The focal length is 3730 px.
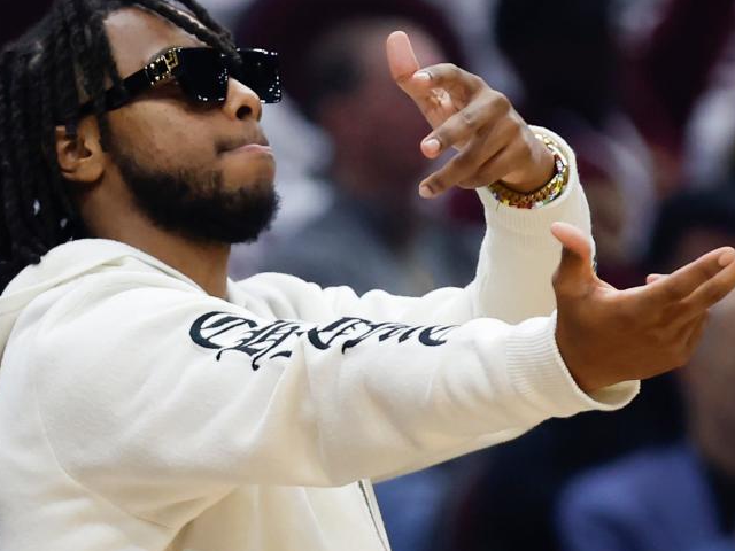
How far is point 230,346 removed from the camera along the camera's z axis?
14.7 feet

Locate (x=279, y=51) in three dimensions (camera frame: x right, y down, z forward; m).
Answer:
(-0.26, -0.66, 11.01)

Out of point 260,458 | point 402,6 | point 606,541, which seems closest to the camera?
point 260,458

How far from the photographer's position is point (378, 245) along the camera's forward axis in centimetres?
1040

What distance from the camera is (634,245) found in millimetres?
11374

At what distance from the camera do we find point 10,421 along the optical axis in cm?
493

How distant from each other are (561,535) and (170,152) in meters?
4.54

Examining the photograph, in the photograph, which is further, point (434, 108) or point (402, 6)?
point (402, 6)

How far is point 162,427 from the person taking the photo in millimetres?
4513

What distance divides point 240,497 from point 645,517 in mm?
4576

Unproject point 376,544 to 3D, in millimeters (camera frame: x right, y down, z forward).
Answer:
(12, 371, 5147)

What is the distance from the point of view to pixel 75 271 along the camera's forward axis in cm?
498

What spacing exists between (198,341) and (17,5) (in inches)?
246

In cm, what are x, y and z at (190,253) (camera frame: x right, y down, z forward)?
(-25, -3, 531)

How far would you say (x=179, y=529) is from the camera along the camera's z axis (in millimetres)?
4856

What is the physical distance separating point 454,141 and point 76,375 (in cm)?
56

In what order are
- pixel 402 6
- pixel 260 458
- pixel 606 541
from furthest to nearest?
pixel 402 6 → pixel 606 541 → pixel 260 458

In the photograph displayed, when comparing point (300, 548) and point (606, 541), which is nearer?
point (300, 548)

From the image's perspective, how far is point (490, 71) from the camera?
11.7m

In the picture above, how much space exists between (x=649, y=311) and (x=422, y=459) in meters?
0.59

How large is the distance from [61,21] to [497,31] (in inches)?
249

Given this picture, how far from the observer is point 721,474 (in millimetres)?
9622

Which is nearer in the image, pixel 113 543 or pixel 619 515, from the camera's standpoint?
pixel 113 543
